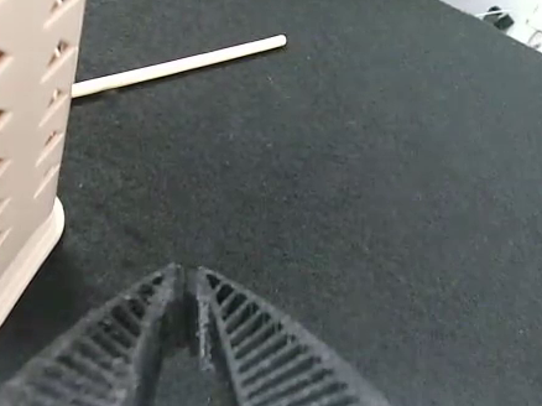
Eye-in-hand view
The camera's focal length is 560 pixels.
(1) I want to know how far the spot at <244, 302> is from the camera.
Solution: 0.117 m
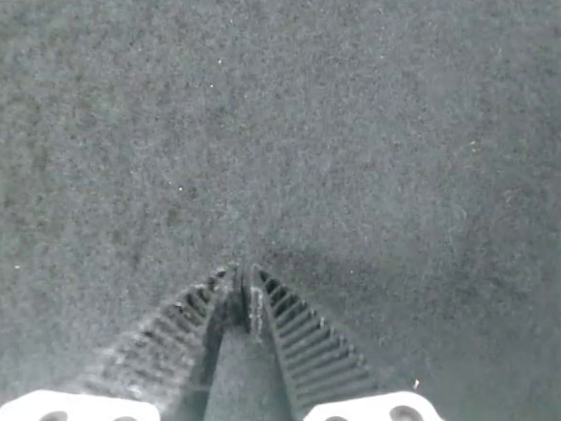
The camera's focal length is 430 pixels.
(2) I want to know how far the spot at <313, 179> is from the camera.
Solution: 0.141 m
